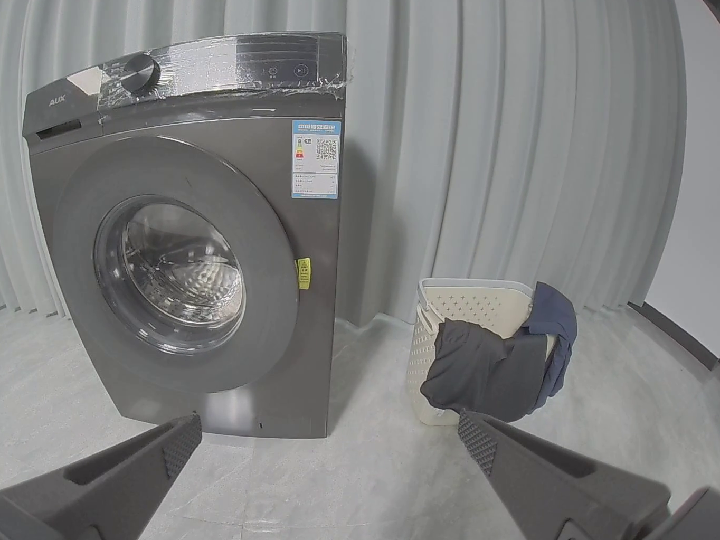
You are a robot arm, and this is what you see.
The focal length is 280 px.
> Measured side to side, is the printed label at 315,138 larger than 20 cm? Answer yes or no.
no
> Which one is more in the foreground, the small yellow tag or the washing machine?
the washing machine
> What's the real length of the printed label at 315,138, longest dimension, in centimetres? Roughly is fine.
11 cm
